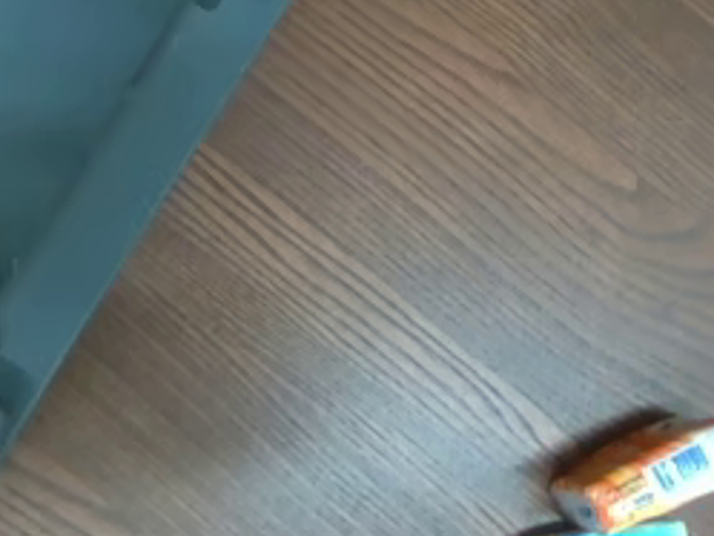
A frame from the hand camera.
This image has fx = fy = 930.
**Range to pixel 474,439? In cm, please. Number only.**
45

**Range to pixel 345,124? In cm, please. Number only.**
46

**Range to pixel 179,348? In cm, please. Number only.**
44

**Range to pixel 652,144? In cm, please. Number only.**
48

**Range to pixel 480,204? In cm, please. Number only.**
46

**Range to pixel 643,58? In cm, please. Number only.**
48

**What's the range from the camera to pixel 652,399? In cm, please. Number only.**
46

